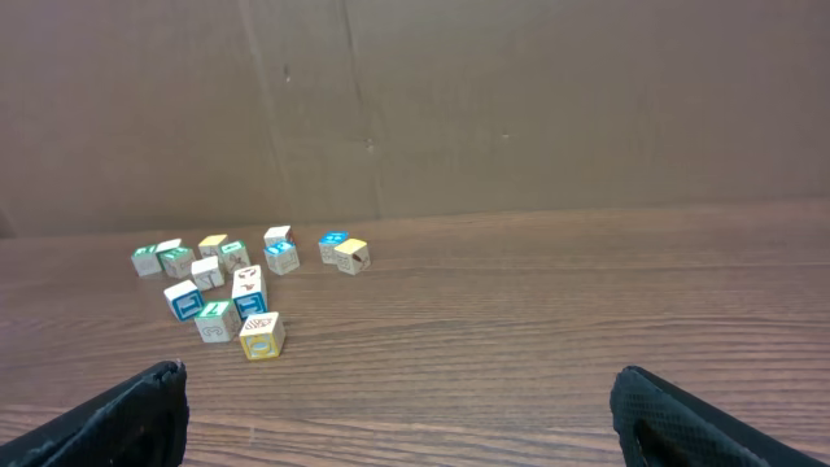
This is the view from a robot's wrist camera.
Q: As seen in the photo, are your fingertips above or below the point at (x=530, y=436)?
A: above
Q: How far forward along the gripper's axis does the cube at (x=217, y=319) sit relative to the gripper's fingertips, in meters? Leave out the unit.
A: 0.264
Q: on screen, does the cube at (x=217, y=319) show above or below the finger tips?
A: above
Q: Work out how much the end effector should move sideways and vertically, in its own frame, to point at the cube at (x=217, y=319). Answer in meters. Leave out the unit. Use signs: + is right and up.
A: (-0.191, -0.177)
